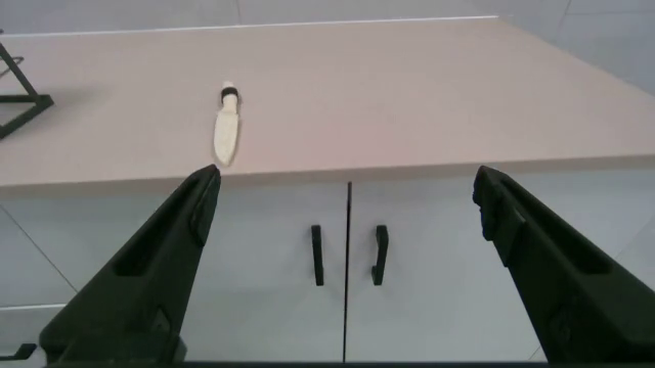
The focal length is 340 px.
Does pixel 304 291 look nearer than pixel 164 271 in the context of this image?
No

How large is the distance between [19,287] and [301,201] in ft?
1.426

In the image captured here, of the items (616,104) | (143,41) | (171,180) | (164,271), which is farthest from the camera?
(143,41)

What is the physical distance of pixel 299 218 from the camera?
14.89 inches

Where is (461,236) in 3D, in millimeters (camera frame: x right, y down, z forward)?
(168, 65, 411)

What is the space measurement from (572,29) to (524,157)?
0.686m

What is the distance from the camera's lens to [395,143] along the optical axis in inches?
14.35

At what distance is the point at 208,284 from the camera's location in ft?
1.558

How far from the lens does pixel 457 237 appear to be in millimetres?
412

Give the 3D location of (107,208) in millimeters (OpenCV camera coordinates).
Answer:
(-230, 25, 353)

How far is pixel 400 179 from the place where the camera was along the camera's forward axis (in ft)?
1.123

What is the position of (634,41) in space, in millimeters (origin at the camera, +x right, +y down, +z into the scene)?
(764, -354, 814)

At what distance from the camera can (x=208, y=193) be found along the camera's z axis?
109mm

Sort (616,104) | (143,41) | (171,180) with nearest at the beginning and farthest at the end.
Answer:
1. (171,180)
2. (616,104)
3. (143,41)

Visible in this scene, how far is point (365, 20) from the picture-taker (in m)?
0.751

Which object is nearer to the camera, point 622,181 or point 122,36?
point 622,181

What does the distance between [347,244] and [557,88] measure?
0.373m

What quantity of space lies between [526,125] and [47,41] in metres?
0.910

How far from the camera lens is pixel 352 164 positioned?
0.338 metres

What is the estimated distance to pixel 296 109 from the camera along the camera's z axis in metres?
0.431

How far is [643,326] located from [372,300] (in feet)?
1.557

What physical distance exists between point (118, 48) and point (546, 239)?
30.89 inches

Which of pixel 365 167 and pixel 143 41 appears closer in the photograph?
pixel 365 167
